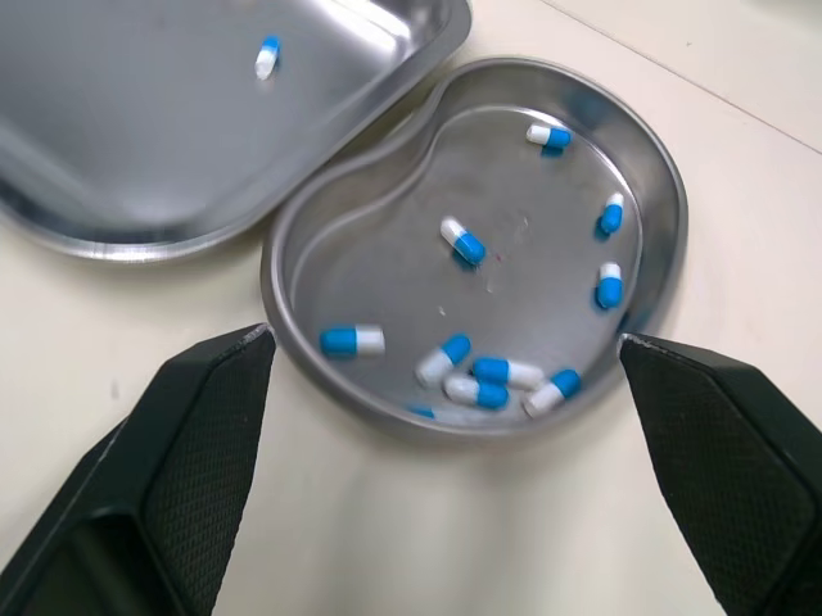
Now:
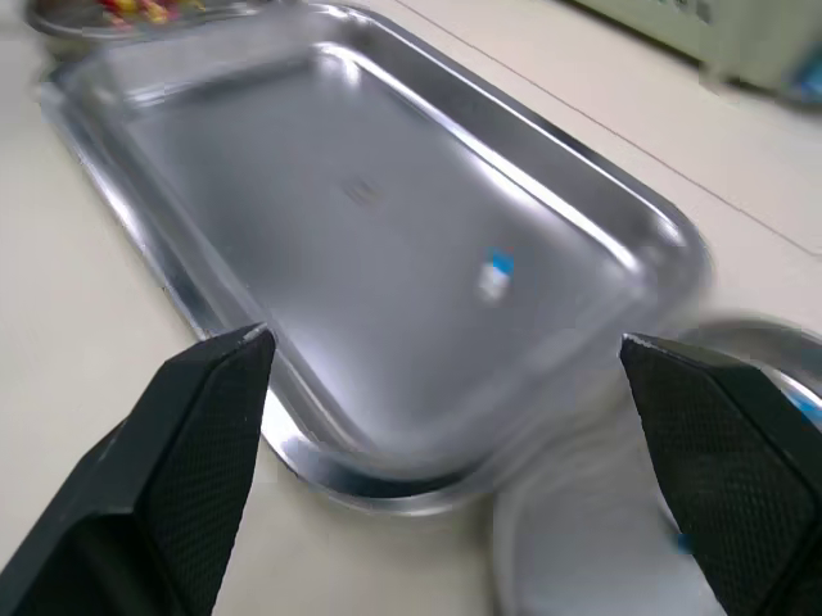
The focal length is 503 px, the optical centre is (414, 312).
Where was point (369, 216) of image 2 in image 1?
[115, 17]
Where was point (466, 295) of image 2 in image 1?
[239, 85]
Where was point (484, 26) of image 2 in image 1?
out of view
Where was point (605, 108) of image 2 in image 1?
out of view
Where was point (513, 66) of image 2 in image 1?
out of view
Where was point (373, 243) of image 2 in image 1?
[125, 45]
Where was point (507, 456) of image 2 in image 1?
[273, 197]
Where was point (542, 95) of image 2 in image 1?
out of view
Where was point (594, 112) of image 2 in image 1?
out of view
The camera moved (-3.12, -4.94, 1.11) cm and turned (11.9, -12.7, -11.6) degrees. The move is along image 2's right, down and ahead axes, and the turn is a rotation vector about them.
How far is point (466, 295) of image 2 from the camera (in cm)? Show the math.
Match in image 1: (239, 85)
Lens distortion: small
Corrected for the turn = (239, 85) rotated by (-11.9, 12.7, 11.6) degrees = (397, 191)
Disparity in y = 191 − 295 = -104 px
Pixels from centre = 191 − 312 = -121 px
Depth = (focal length × move down − pixels from centre × move ahead) ÷ disparity = (503 × (-4.94) − (-121) × 1.11) ÷ (-104) = (-2484.82 − (-134.31)) ÷ (-104) = -2350.51 ÷ (-104) = 22.6 cm
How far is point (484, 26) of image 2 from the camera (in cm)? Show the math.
Match in image 1: out of view, so can't triangulate
Estimated depth ≈ 39.4 cm
